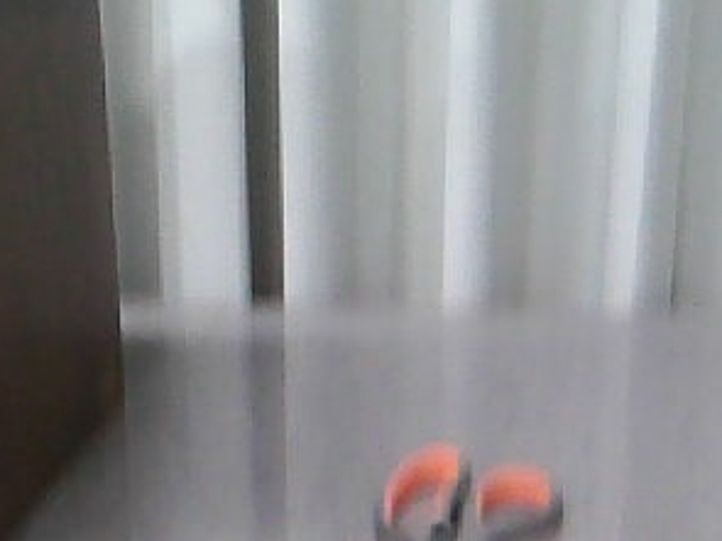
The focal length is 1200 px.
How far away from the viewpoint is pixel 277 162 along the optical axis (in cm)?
81.3

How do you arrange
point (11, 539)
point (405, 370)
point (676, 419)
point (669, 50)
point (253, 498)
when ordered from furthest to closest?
point (669, 50), point (405, 370), point (676, 419), point (253, 498), point (11, 539)

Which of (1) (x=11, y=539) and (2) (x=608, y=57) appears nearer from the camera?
(1) (x=11, y=539)

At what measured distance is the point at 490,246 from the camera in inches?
31.98

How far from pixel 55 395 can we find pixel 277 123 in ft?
1.07

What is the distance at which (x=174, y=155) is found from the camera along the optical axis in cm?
81.3

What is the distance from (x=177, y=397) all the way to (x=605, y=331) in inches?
11.42

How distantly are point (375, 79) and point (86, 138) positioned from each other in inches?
10.73

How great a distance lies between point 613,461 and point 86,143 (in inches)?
11.37

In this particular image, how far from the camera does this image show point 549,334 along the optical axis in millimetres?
772

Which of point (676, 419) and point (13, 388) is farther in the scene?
point (676, 419)

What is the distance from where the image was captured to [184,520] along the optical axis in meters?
0.51

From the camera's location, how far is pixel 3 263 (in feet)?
1.54

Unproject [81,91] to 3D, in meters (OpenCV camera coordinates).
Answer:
(-0.126, -0.080, 0.559)

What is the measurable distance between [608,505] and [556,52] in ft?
1.17

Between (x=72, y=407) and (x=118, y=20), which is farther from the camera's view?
(x=118, y=20)

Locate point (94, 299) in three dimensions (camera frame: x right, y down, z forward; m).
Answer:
(-0.127, 0.014, 0.580)

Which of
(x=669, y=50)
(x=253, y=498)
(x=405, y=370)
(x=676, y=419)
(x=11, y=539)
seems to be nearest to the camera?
(x=11, y=539)

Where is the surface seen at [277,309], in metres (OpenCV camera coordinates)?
(-0.057, 0.027, 0.823)

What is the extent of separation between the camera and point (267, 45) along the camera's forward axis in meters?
0.80

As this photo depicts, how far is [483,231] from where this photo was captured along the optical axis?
802 mm

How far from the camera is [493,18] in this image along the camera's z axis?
767mm

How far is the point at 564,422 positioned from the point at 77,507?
25.0cm
